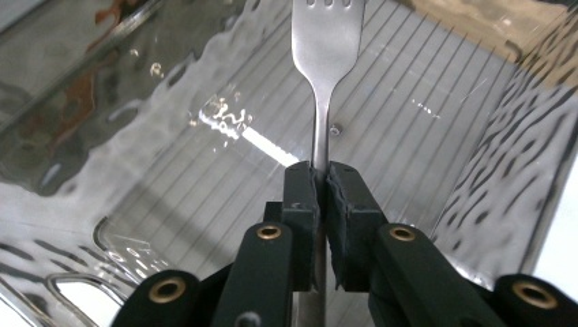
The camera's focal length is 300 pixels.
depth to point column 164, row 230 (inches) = 6.2
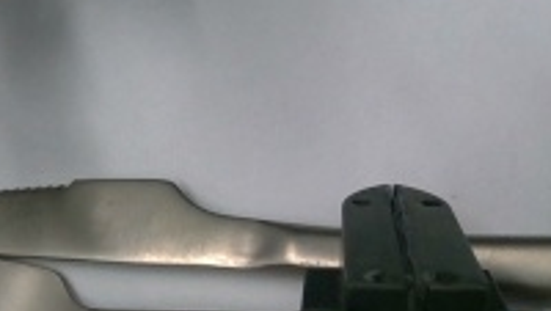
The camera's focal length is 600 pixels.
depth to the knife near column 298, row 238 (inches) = 4.8
